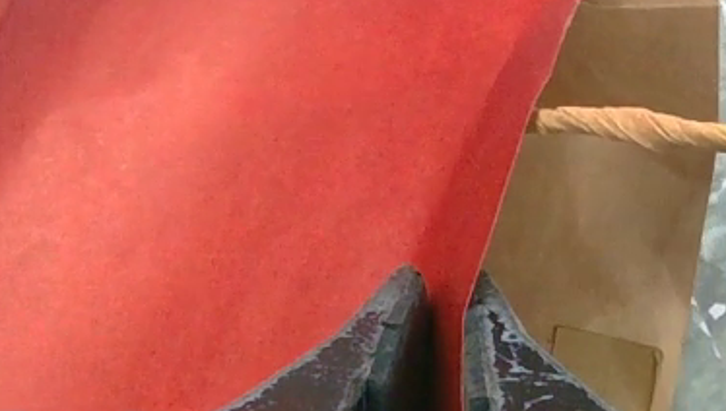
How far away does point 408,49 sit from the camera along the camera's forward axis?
191mm

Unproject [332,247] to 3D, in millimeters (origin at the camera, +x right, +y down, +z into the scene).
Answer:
(-5, 8, 174)

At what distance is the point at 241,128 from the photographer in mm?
198

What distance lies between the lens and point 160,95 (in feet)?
0.694

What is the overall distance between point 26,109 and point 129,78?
0.028m

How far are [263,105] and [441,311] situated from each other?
8.7 centimetres

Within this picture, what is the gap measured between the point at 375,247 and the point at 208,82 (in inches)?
2.65

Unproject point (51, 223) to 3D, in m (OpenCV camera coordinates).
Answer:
(-0.070, 0.004, 0.203)

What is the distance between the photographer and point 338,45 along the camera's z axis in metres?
0.200

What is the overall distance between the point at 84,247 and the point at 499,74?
0.100 m

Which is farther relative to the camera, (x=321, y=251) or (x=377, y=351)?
(x=321, y=251)

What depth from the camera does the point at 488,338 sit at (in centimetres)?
10.4

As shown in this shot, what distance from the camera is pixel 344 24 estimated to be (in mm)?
203

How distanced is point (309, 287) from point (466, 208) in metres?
0.037

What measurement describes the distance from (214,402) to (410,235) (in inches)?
1.96

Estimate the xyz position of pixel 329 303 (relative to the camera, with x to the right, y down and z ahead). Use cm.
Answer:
(-0.6, 1.9, 16.8)

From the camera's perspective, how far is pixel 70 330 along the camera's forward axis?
18.7 centimetres

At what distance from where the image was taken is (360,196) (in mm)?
177

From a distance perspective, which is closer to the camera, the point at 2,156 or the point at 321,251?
the point at 321,251

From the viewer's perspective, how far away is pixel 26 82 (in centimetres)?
22.8

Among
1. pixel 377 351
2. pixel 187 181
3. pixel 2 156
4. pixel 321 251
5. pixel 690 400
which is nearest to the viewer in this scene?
pixel 377 351

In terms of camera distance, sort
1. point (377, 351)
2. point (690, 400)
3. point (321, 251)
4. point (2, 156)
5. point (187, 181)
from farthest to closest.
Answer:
point (690, 400) → point (2, 156) → point (187, 181) → point (321, 251) → point (377, 351)
